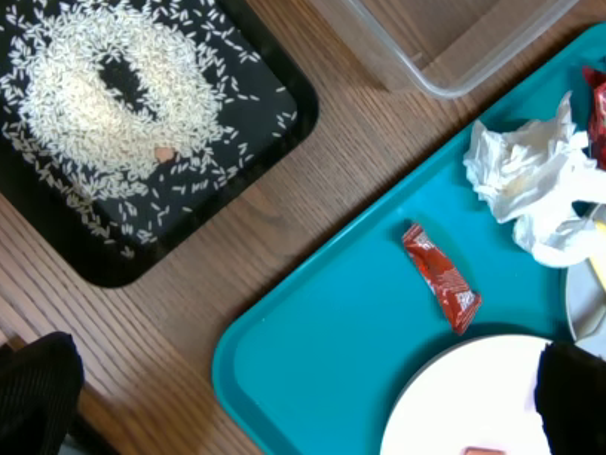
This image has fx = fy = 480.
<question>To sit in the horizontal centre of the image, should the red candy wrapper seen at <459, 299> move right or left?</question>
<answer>left</answer>
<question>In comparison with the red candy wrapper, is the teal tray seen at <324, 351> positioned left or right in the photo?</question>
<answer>left</answer>
